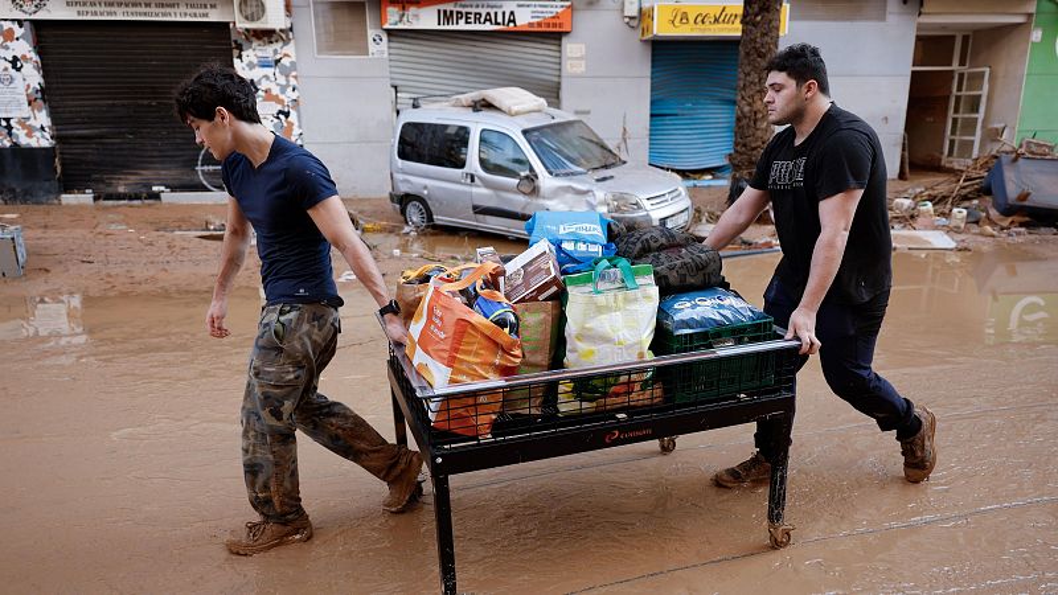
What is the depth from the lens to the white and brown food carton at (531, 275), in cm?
276.8
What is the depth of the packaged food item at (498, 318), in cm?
259.2
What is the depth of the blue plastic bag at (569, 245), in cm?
302.0
